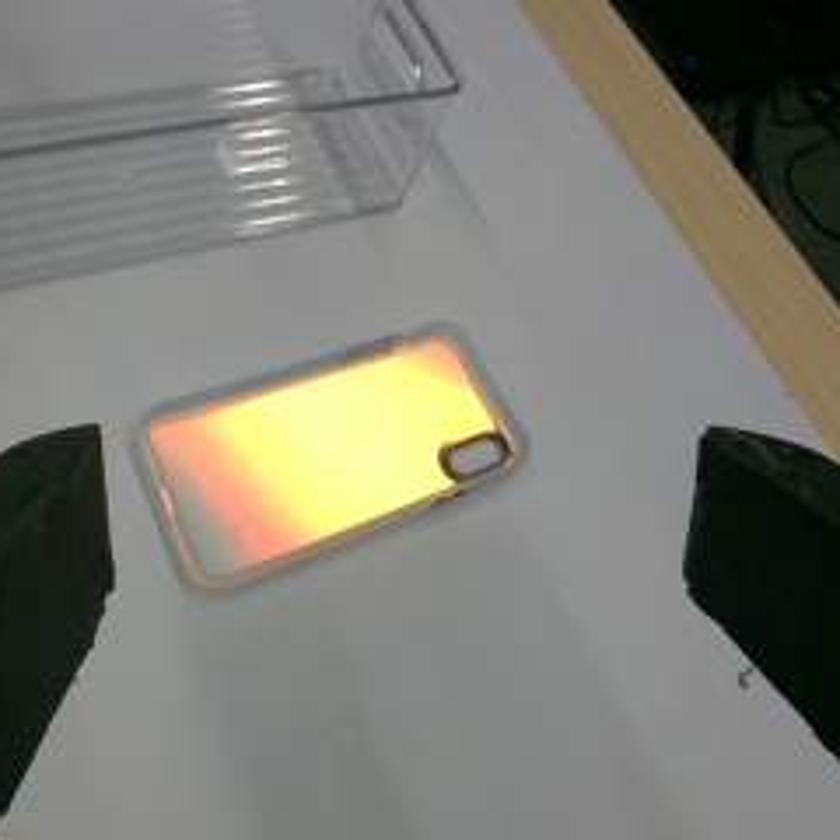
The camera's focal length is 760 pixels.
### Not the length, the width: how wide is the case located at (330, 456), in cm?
7.3 centimeters.

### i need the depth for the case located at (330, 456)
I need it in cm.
29.9 centimeters.

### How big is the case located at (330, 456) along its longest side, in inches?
5.8 inches.

